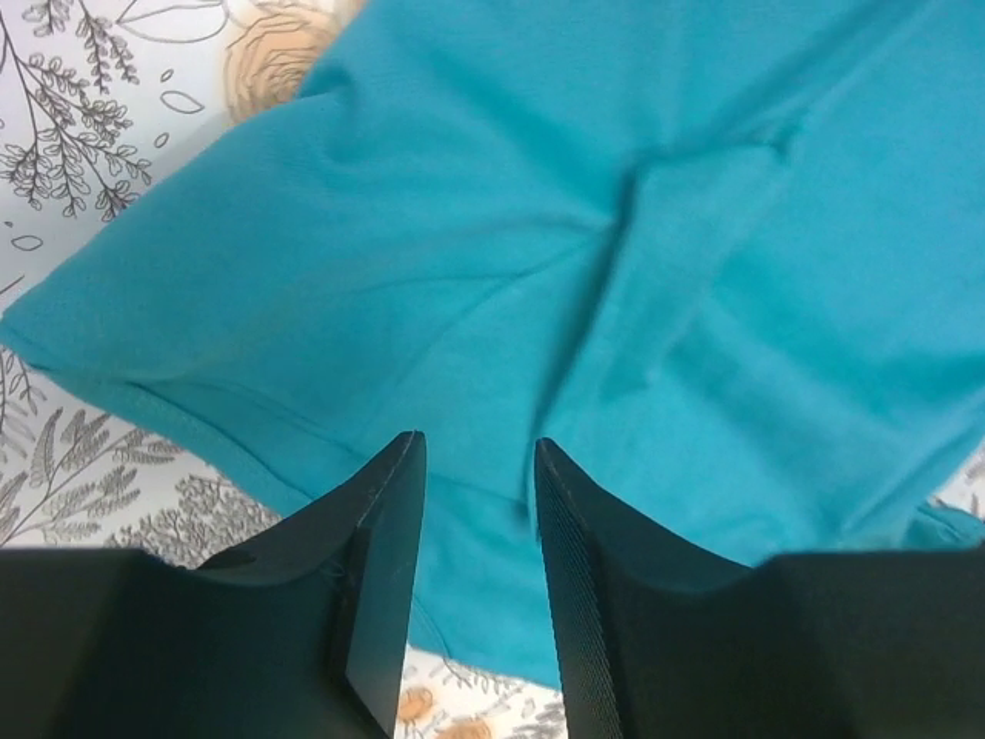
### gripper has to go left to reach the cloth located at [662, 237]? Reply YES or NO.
NO

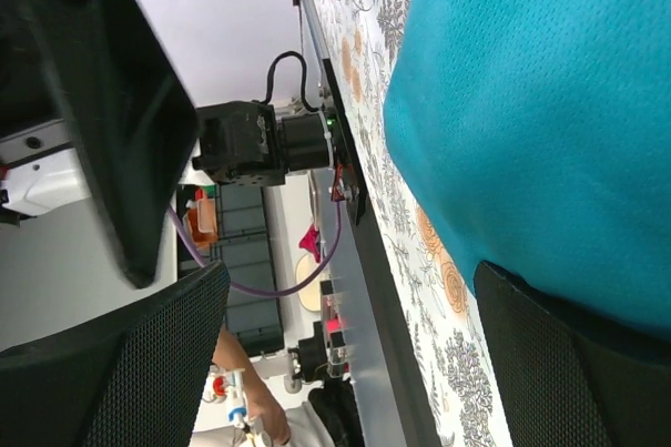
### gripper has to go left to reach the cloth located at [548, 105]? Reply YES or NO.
NO

